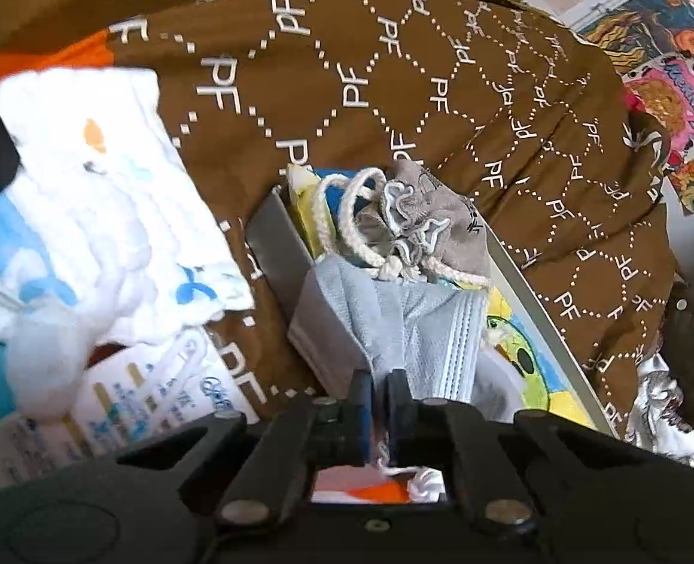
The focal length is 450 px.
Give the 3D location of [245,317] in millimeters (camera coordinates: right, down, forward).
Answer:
(-49, 17, 211)

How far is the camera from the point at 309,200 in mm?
232

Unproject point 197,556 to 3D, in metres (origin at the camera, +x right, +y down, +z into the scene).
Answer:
(-0.020, 0.035, 0.047)

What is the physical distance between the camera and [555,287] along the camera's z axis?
47.9 centimetres

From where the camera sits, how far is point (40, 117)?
14.5 centimetres

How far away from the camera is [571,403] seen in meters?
0.39

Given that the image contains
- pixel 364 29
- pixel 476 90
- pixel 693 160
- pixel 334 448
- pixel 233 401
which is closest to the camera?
pixel 334 448

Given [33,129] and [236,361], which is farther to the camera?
[236,361]

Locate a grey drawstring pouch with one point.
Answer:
(431, 214)

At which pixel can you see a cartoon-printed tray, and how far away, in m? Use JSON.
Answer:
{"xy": [276, 250], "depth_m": 0.227}

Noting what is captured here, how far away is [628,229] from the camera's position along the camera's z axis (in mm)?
516

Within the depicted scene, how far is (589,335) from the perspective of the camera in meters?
0.48

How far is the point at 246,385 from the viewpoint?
7.65 inches

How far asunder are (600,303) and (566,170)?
0.18 metres

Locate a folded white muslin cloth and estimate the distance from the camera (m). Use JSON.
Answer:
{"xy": [102, 214], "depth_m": 0.152}

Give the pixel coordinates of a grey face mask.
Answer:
[413,322]

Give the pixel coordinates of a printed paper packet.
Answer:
(144, 400)

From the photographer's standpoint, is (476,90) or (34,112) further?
(476,90)

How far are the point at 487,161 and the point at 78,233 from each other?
0.42m

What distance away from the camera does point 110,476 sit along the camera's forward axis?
0.199 ft

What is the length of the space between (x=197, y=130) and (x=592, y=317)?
0.47 metres

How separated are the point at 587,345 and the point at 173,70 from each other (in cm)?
50.6
